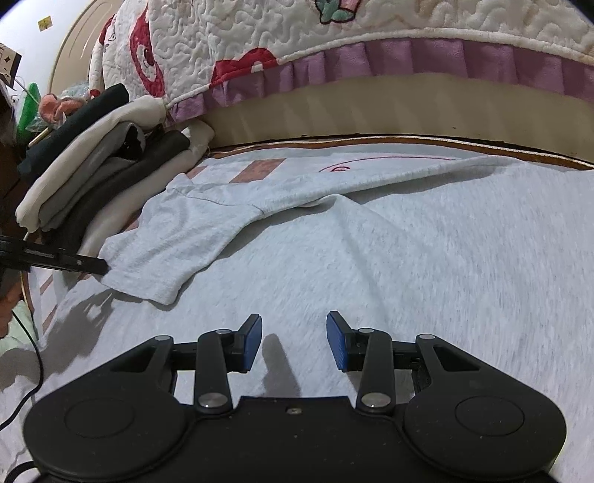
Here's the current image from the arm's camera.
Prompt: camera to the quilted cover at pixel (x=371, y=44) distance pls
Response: About 0.247 metres

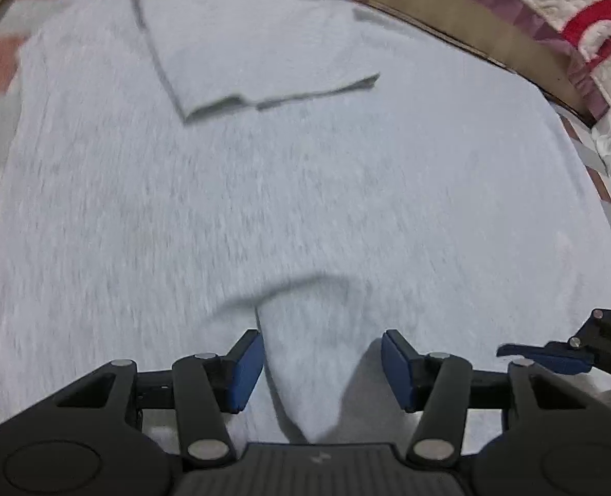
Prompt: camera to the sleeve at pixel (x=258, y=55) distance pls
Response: About 0.263 metres

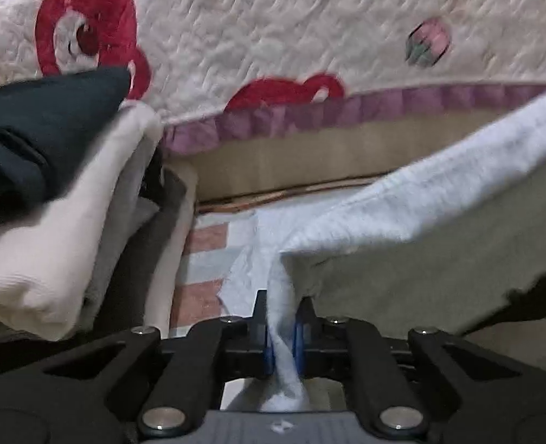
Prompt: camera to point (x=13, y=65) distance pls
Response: About 0.528 metres

